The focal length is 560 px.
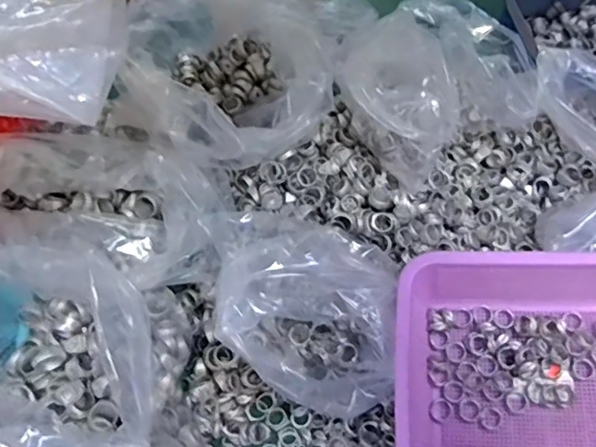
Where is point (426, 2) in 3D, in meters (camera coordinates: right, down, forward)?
(0.211, -0.361, 0.903)

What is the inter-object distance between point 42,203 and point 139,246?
0.466 feet

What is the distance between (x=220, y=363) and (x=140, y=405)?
138 mm

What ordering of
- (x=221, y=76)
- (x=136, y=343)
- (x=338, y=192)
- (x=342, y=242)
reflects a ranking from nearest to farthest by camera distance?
(x=136, y=343), (x=342, y=242), (x=338, y=192), (x=221, y=76)

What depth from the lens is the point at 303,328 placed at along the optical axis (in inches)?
24.29

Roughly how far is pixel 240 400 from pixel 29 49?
0.442 m

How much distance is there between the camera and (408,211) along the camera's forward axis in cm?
65.9

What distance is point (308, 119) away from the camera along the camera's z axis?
2.171 ft

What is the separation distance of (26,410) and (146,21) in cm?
44.9

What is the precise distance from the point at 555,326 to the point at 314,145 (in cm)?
35.2

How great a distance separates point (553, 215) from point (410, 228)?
0.170 meters

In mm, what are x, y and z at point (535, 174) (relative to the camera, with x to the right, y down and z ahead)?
(311, -64, 704)

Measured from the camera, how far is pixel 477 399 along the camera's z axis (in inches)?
21.94

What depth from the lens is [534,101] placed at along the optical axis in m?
0.611

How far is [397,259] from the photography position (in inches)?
26.13

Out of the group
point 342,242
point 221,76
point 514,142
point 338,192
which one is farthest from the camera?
point 221,76

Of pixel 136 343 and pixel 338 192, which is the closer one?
pixel 136 343

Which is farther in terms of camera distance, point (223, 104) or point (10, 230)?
point (223, 104)

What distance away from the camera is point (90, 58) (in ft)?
1.012

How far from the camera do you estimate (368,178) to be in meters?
0.677

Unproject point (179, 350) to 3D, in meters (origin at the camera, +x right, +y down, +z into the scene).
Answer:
(-0.122, 0.135, 0.611)

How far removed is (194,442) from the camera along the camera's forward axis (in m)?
0.597

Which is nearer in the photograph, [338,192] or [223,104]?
[338,192]
